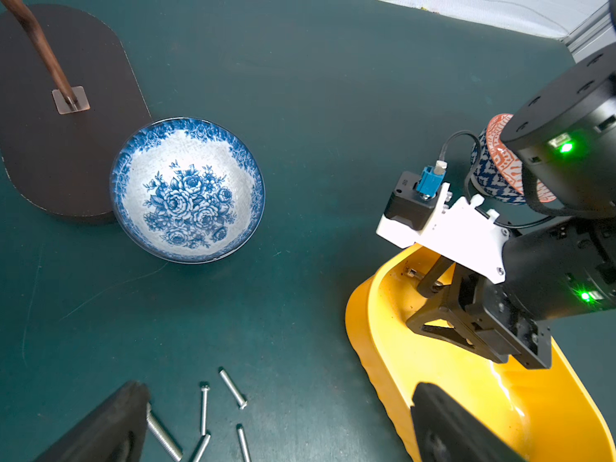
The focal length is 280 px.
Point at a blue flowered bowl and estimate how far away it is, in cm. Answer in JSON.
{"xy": [186, 180], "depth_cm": 26.0}
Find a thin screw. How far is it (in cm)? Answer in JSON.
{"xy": [222, 372], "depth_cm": 23.2}
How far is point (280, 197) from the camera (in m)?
0.30
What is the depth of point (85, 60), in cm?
26.6
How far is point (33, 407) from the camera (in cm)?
19.6
